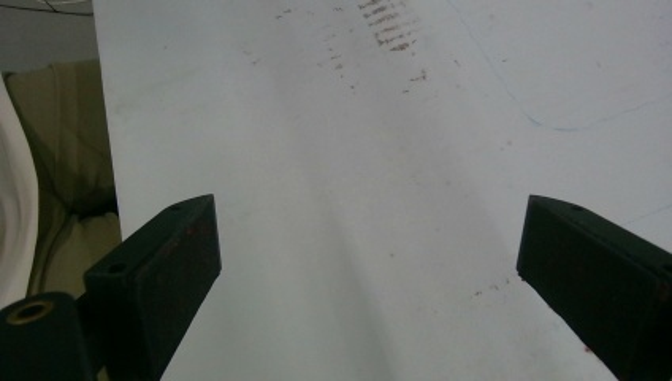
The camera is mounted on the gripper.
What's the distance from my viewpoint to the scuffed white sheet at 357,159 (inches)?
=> about 9.7 inches
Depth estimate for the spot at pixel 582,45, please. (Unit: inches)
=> about 11.1 inches
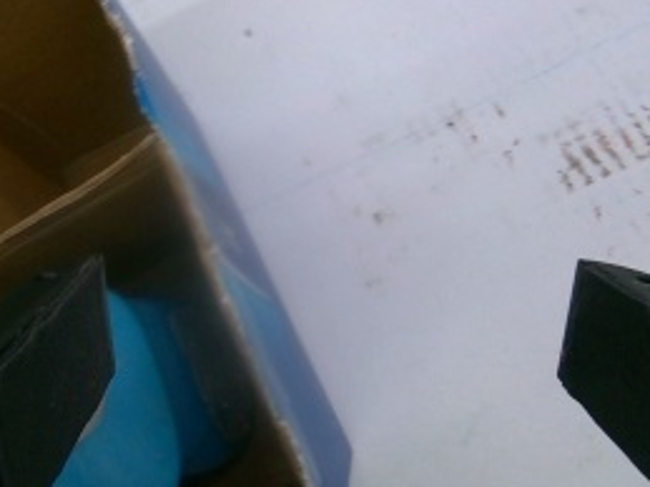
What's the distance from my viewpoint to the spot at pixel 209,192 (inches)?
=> about 9.7 inches
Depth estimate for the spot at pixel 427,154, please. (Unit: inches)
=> about 13.8 inches
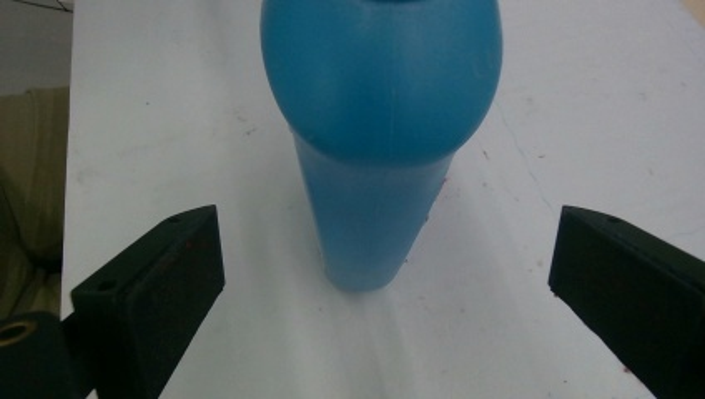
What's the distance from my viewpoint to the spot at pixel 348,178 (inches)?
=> about 3.2 inches
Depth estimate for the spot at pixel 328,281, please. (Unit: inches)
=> about 8.4 inches
